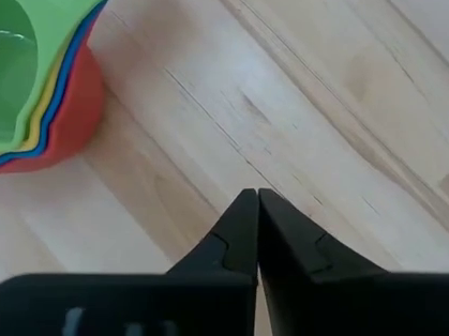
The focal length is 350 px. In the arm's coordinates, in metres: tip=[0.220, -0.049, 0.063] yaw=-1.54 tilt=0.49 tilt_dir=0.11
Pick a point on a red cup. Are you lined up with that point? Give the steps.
Red cup: at (85, 117)
Where the gripper would land: (251, 199)
Offset right in the picture ≈ -0.081 m
Offset up in the picture ≈ 0.041 m
Picture right, in the arm's axes = (cos(yaw), sin(yaw)) = (cos(-1.54), sin(-1.54)) = (0.031, -1.000)
Picture up, in the arm's axes = (-sin(yaw), cos(yaw)) = (1.000, 0.031)
Move = offset right × picture right + offset up × picture up = -0.081 × (0.031, -1.000) + 0.041 × (1.000, 0.031) = (0.038, 0.082) m
New position = tip + move = (0.220, -0.049) + (0.038, 0.082) = (0.258, 0.033) m
Length of the move = √(0.038² + 0.082²) = 0.090 m
Lined up (within 0.02 m)? 0.090 ≥ 0.02, so no
